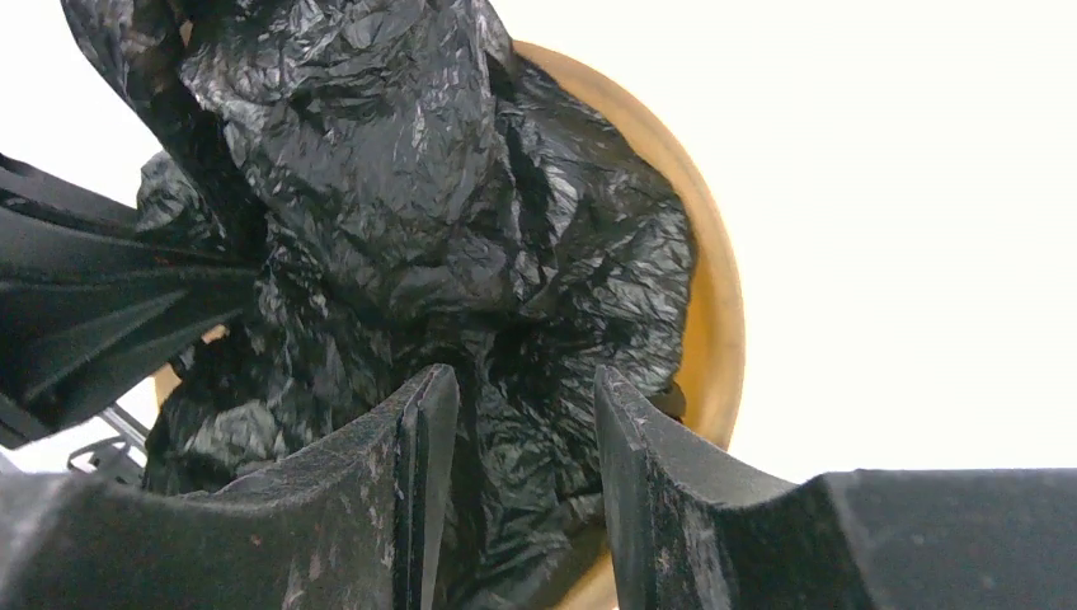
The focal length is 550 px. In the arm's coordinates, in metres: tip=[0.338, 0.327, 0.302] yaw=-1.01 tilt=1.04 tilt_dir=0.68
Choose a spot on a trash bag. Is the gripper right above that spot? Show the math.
Trash bag: pixel (457, 223)
Going straight down, the gripper lands at: (565, 383)
Offset right in the picture: about -0.021 m
Offset up in the picture: about 0.046 m
Picture right, in the arm's axes = (cos(yaw), sin(yaw)) = (cos(-1.01), sin(-1.01)) = (0.532, -0.847)
Picture up, in the arm's axes = (-sin(yaw), cos(yaw)) = (0.847, 0.532)
Move = offset right * picture right + offset up * picture up = -0.021 * (0.532, -0.847) + 0.046 * (0.847, 0.532) = (0.028, 0.042) m
New position = tip + move = (0.338, 0.327) + (0.028, 0.042) = (0.366, 0.369) m
Length of the move = sqrt(0.028^2 + 0.042^2) = 0.050 m
Lined up (within 0.02 m)? 0.050 >= 0.02, so no
